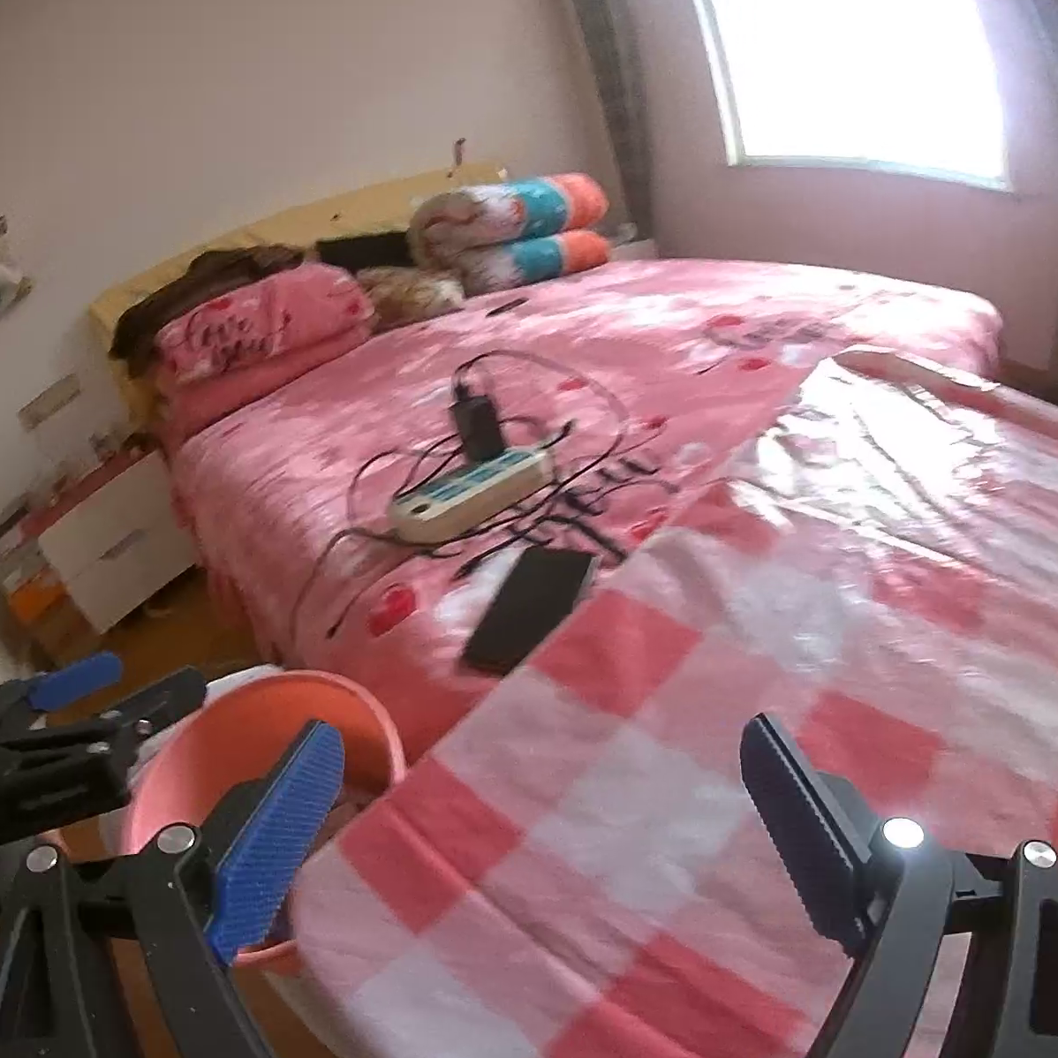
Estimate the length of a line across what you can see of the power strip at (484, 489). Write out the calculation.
True span ≈ 17.7 cm
Endpoints: (394, 533), (550, 458)
Apparent span = √((550 − 394)² + (533 − 458)²) = 173 px
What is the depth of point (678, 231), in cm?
247.3
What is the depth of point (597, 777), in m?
0.19
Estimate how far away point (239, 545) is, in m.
0.72
